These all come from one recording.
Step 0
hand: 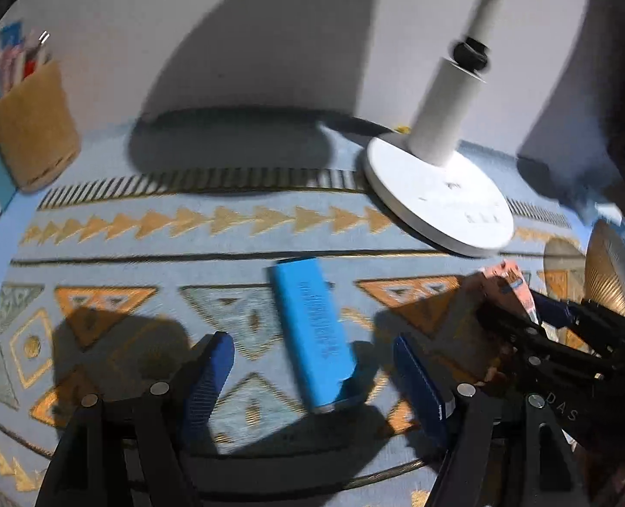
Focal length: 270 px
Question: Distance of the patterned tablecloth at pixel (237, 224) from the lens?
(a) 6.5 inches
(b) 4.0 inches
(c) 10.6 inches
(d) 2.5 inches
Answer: (a) 6.5 inches

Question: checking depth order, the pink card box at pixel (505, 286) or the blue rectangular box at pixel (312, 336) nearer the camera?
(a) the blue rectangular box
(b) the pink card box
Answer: (a) the blue rectangular box

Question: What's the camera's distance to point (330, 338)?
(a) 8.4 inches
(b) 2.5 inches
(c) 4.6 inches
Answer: (c) 4.6 inches

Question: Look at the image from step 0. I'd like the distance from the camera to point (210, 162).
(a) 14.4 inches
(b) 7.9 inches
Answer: (b) 7.9 inches

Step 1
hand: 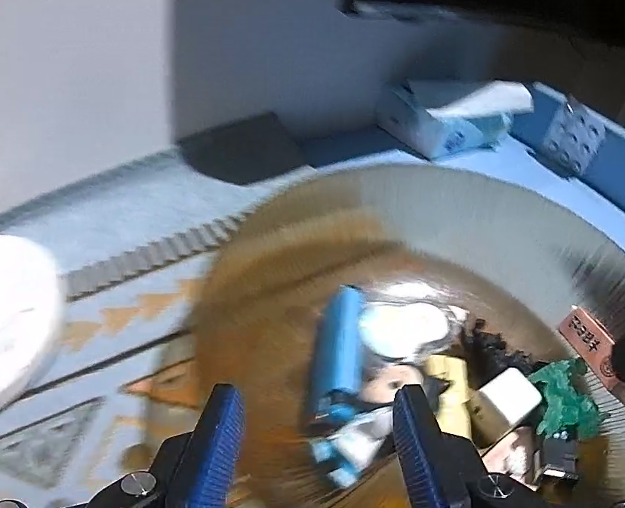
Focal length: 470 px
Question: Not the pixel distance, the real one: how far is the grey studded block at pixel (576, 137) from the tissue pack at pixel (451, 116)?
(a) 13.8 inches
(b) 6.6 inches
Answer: (b) 6.6 inches

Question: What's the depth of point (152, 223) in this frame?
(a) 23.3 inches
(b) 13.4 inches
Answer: (b) 13.4 inches

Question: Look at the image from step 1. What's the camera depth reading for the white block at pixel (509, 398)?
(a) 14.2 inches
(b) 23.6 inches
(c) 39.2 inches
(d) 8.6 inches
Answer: (d) 8.6 inches

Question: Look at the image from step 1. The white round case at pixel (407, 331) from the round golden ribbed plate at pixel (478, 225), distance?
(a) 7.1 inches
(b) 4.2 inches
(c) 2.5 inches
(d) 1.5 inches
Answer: (b) 4.2 inches

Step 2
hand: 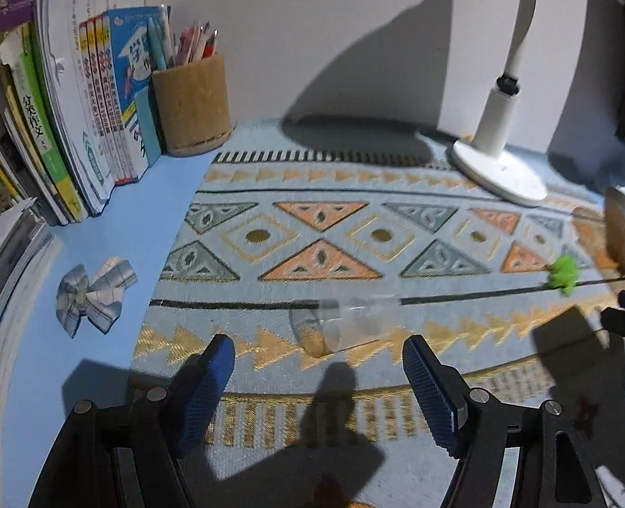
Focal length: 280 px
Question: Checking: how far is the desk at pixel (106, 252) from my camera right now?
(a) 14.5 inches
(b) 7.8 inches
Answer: (b) 7.8 inches

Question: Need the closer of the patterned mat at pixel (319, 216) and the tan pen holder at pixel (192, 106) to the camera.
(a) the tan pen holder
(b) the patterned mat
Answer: (b) the patterned mat

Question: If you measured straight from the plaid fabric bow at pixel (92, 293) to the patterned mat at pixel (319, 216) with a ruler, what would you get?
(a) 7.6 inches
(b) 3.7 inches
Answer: (a) 7.6 inches

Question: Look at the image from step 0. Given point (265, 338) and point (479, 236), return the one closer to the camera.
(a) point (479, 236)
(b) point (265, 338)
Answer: (b) point (265, 338)

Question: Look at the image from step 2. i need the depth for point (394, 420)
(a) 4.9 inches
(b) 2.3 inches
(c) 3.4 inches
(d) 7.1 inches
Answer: (a) 4.9 inches

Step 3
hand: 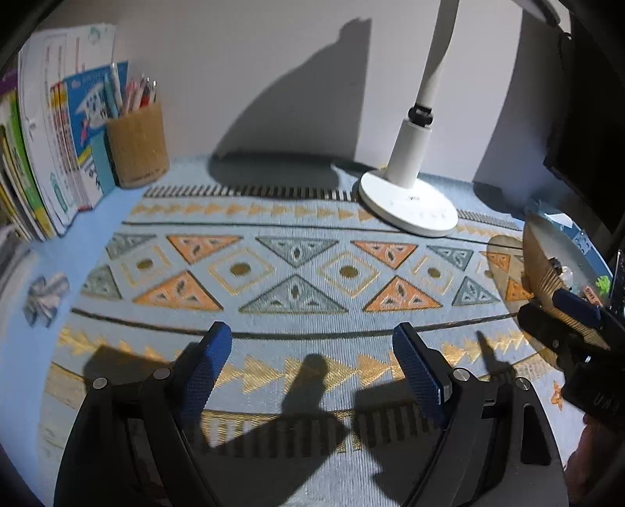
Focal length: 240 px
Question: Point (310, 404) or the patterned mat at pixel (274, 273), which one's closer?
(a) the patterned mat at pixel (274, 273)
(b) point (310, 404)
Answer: (b) point (310, 404)

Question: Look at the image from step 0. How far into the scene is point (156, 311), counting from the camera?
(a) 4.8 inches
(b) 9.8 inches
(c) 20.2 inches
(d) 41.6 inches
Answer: (a) 4.8 inches

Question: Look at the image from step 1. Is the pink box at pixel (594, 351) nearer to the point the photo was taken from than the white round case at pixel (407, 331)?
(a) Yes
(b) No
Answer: (a) Yes

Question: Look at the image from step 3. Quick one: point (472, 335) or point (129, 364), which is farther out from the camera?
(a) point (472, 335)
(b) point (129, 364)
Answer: (a) point (472, 335)

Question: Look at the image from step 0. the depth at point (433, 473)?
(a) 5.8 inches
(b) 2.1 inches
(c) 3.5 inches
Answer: (c) 3.5 inches

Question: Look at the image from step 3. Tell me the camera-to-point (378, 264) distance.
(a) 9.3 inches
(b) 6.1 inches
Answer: (a) 9.3 inches

